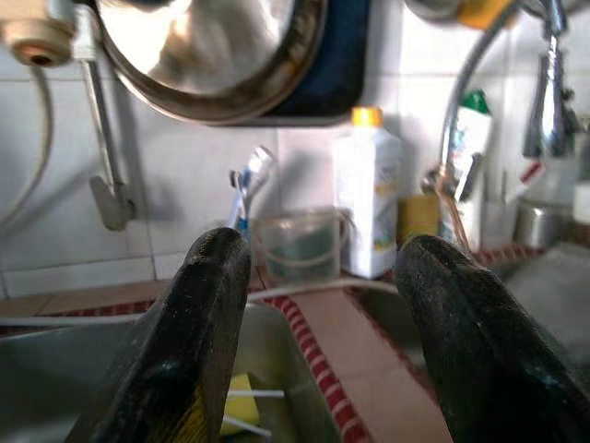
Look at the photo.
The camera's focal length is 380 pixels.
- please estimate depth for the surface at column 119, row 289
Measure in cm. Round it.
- 52 centimeters
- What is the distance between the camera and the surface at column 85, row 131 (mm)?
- 466 millimeters
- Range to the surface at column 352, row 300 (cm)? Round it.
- 47 centimeters
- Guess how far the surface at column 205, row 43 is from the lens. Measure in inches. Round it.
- 16 inches
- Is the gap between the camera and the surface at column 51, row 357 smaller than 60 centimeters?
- yes
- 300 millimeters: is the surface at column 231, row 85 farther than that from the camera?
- yes
